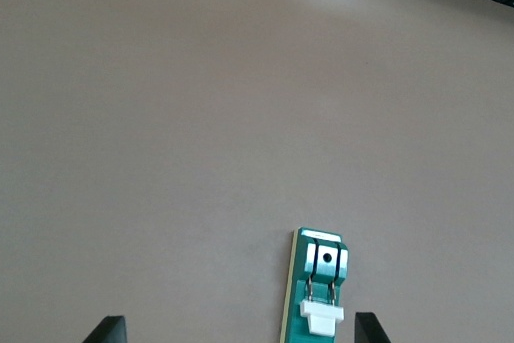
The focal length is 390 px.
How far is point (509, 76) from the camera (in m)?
0.53
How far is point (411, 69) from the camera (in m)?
0.49
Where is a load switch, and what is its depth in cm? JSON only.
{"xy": [316, 297], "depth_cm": 34.6}
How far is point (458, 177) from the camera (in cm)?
46.0
